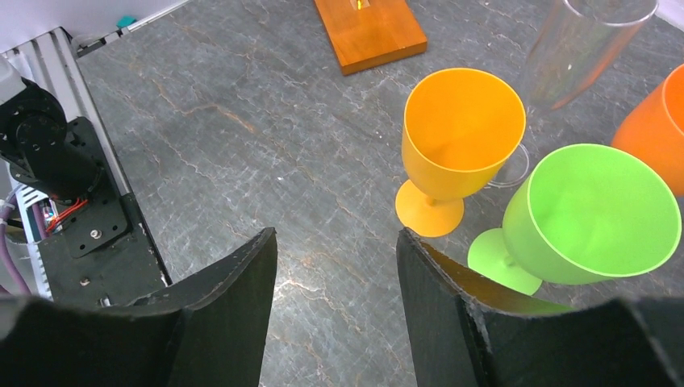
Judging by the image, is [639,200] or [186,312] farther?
[639,200]

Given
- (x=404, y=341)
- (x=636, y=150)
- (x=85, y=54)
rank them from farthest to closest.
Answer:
1. (x=85, y=54)
2. (x=404, y=341)
3. (x=636, y=150)

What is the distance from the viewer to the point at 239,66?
1.624 ft

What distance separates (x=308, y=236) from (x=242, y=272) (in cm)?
29.0

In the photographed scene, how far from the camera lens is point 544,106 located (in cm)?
28.5

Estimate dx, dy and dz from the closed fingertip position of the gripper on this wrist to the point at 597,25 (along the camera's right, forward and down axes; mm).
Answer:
(153, 54, -117)

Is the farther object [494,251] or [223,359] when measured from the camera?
[494,251]

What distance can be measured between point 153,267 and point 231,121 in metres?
0.201

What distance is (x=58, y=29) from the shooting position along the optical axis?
0.560m

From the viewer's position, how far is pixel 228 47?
0.513 m

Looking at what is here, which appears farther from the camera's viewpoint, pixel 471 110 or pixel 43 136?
pixel 43 136

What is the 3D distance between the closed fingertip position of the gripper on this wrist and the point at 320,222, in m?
0.241

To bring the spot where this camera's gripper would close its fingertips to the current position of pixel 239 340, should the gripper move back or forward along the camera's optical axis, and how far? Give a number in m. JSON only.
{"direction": "back", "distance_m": 0.056}

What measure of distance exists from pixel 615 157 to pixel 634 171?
13 mm

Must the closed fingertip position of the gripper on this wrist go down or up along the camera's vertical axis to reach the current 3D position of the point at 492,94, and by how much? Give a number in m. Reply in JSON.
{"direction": "up", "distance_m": 0.091}

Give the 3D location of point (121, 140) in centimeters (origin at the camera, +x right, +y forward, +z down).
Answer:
(-29.2, 46.1, -7.2)

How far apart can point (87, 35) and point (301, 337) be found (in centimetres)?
61.8

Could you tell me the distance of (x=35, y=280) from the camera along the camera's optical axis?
39.0cm

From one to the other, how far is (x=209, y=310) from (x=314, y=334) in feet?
0.964

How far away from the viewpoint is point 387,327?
0.340 meters

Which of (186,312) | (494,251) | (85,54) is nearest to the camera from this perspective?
(186,312)

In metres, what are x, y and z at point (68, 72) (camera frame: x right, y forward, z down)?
(-0.411, 0.524, -0.185)

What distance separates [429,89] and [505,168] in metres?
0.188

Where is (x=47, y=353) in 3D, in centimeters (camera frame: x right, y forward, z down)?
(-3.1, 3.7, 1.7)

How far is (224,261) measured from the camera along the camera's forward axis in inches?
4.08

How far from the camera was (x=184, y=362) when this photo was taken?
6.1cm

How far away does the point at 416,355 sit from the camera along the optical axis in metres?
0.113
